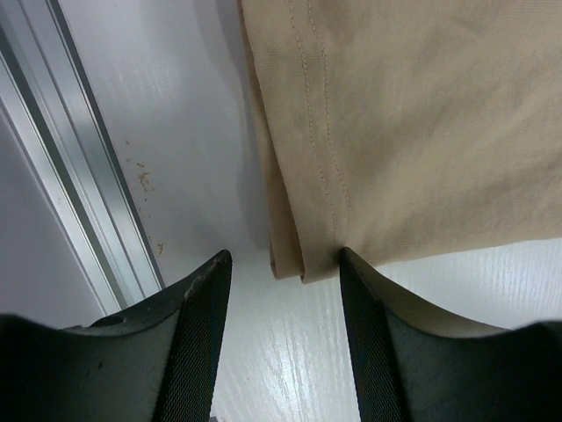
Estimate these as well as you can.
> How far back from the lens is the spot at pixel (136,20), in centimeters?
The spot at pixel (136,20) sits about 11.1 centimeters away.
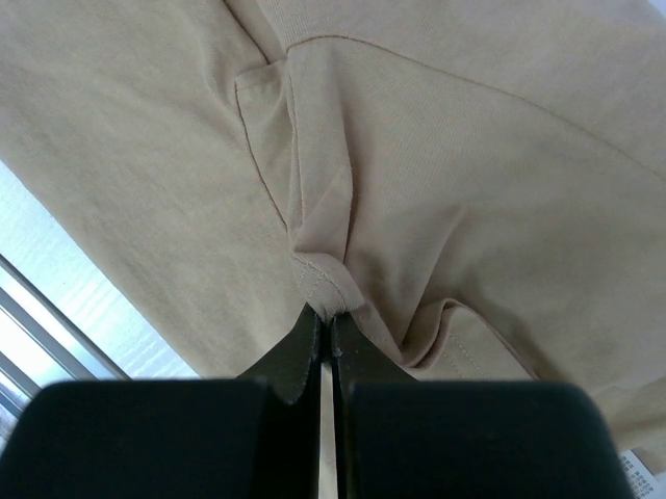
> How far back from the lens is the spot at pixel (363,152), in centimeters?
The spot at pixel (363,152) sits about 15.6 centimeters away.
